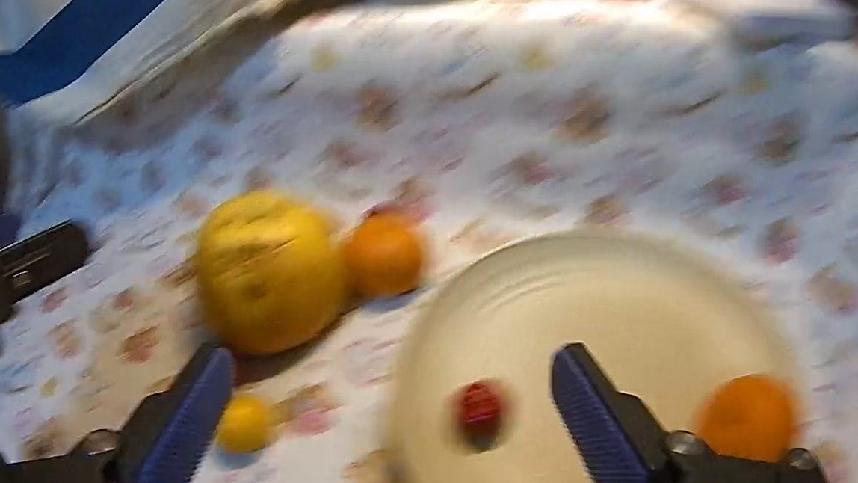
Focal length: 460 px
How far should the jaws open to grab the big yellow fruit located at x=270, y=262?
About 7.5 centimeters

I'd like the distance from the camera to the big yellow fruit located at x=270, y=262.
About 21.1 centimeters

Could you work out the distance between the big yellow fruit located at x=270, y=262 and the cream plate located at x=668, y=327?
About 20.6 centimeters

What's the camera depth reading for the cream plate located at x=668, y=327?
About 20.5 centimeters

